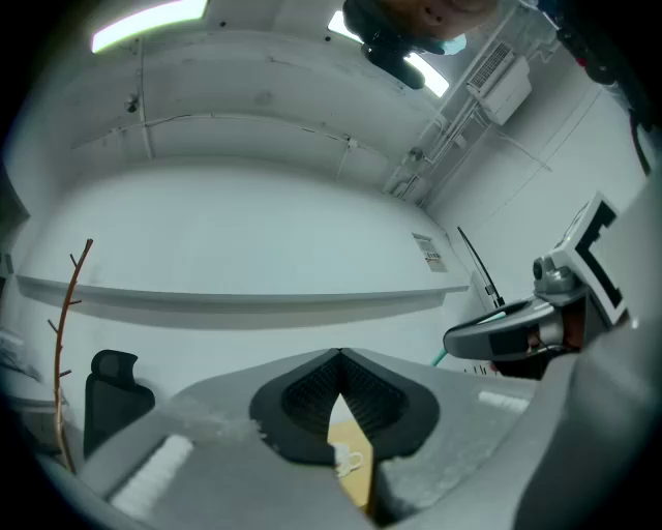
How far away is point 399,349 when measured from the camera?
1034mm

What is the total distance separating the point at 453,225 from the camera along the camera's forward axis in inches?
74.11

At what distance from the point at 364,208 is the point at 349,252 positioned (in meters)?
0.706

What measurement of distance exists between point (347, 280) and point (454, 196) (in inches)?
86.44

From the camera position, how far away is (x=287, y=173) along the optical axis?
4.792 feet

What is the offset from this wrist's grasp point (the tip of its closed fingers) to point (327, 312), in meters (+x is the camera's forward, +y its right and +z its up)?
(0.888, -0.044, -0.243)

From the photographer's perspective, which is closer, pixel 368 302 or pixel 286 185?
pixel 368 302

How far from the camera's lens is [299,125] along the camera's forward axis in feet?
4.119

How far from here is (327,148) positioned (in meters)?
1.515

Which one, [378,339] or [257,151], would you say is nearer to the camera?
[378,339]

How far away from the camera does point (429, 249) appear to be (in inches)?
65.06

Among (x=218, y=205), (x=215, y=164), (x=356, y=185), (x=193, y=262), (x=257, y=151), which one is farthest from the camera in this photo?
(x=356, y=185)

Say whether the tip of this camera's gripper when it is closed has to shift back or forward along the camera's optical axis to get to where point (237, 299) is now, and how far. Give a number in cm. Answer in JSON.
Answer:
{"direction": "forward", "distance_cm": 65.0}

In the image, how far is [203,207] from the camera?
0.894m

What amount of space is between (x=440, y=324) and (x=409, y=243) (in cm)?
87.7

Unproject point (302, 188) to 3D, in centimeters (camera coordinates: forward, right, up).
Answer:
(138.7, -28.9, 74.8)

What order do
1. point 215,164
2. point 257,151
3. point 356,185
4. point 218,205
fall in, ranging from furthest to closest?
point 356,185, point 257,151, point 215,164, point 218,205

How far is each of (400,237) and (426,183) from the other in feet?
4.223

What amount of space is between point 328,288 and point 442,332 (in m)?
1.248

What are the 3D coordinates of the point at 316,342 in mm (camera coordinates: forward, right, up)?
(873, -100, -448)

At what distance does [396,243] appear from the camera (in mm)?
1431

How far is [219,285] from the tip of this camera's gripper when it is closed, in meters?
0.831

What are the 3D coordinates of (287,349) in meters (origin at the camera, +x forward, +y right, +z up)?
(0.795, -0.255, -0.461)

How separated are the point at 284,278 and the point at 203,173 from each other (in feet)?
4.423

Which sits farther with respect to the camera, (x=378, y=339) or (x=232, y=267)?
(x=378, y=339)

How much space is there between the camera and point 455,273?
1.610 meters

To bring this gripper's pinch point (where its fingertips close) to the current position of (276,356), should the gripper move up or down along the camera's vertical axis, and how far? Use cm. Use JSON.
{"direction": "down", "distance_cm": 43.6}
